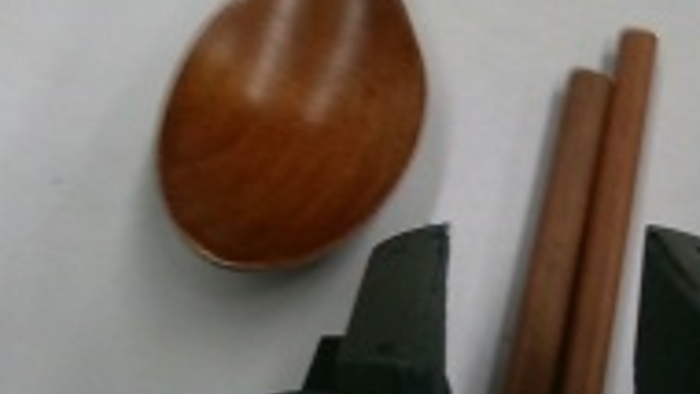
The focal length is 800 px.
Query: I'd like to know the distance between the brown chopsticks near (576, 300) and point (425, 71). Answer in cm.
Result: Approx. 5.4 cm
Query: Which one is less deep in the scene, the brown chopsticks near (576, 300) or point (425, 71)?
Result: The brown chopsticks near (576, 300)
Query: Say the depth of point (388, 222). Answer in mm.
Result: Approx. 139 mm
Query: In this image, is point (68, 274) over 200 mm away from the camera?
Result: No
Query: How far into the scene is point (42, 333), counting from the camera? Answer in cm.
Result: Approx. 13.3 cm
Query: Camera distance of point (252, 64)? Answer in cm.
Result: Approx. 13.5 cm
